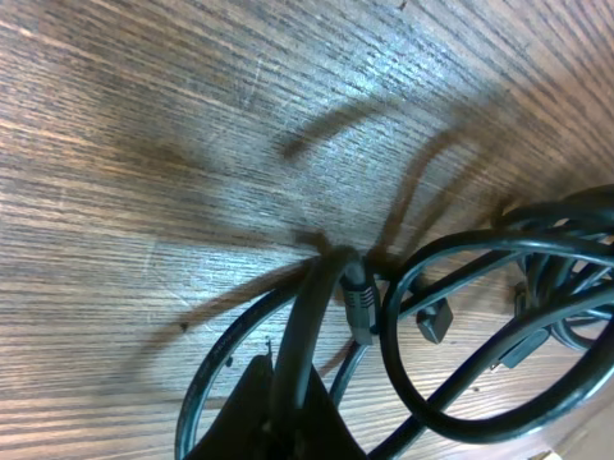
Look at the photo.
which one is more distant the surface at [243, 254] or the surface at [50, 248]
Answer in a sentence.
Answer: It's the surface at [243, 254].
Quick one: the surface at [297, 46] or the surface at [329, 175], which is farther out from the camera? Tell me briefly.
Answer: the surface at [329, 175]
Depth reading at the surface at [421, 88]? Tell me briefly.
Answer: Estimated at 0.102 meters.
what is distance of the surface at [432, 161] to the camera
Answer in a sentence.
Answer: The camera is 0.121 meters from the surface at [432, 161].
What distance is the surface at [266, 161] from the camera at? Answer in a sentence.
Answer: The depth is 0.093 meters.
